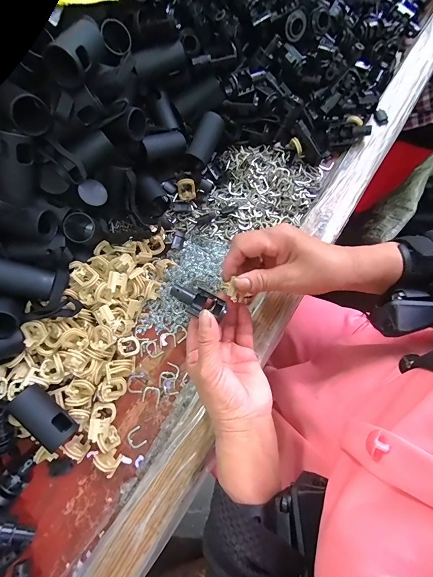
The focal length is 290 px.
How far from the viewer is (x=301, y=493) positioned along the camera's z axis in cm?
21.6

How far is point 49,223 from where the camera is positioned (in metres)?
0.291

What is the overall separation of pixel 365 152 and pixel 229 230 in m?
0.207

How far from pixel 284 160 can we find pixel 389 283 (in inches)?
8.17

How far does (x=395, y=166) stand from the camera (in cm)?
67.1

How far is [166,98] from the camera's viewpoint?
35.9 cm

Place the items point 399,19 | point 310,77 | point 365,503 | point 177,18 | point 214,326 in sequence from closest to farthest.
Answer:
point 365,503
point 214,326
point 177,18
point 310,77
point 399,19

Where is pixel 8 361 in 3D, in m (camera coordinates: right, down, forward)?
(-0.208, 0.073, 0.288)

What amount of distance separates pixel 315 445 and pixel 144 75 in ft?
1.432

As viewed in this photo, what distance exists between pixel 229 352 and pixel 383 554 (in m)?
0.175

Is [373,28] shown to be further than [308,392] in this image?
Yes

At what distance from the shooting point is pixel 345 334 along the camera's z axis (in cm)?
40.4

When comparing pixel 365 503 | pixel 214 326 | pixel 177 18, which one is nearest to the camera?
pixel 365 503

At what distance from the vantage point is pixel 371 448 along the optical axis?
0.158 metres

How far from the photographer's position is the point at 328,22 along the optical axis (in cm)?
34.8

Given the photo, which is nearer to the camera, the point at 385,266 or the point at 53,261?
the point at 385,266

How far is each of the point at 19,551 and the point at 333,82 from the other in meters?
0.608

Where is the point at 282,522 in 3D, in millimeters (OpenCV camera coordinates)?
(50, 178, 219)

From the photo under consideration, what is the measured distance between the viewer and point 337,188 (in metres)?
0.361

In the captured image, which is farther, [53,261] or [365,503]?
[53,261]

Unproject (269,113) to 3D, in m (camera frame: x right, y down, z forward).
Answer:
(0.065, -0.217, 0.356)

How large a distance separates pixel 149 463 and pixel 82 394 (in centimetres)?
10.0

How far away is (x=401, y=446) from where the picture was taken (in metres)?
0.153
